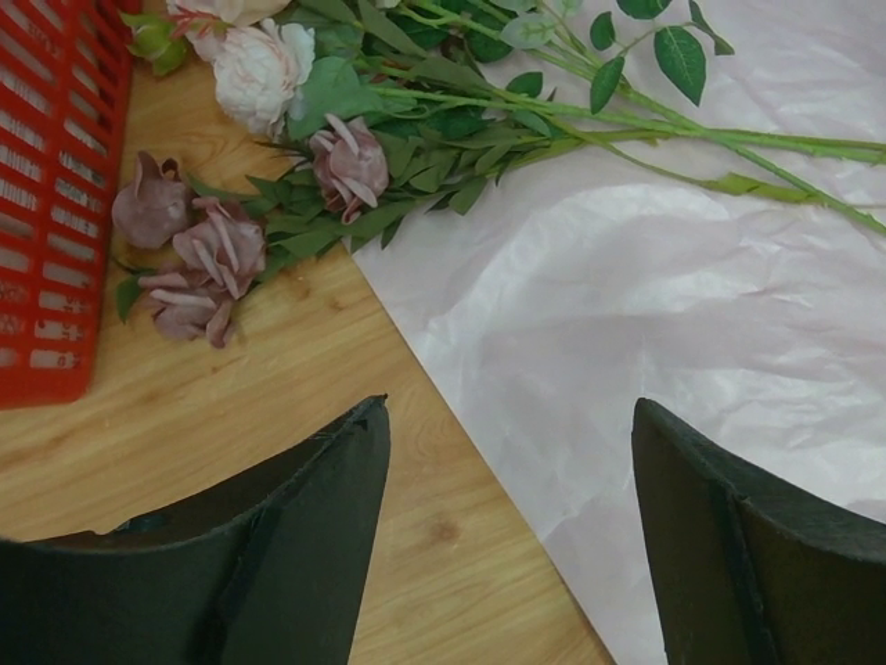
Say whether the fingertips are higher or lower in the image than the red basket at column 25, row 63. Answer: Lower
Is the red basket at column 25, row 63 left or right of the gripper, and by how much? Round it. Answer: Left 9 inches
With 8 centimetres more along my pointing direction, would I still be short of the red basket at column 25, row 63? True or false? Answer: True
